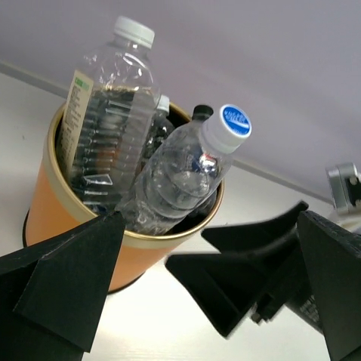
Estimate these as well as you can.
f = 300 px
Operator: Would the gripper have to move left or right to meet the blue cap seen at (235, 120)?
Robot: Right
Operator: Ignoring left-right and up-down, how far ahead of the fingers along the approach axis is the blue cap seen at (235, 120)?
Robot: Around 9.0 cm
